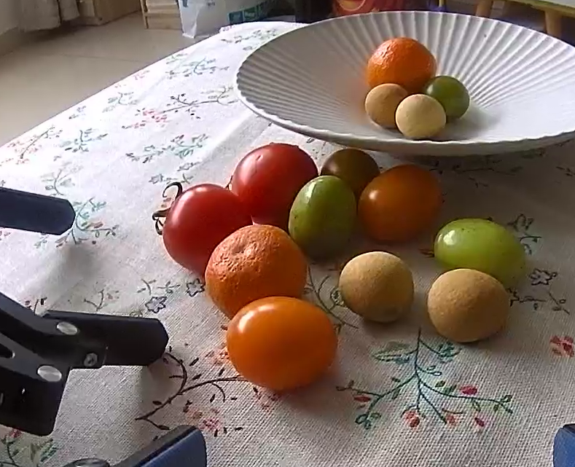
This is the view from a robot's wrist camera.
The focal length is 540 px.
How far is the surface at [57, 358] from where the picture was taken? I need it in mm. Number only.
148
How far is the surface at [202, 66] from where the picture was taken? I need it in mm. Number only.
430
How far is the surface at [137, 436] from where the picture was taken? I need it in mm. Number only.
164
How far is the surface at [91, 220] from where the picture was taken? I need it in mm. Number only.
267
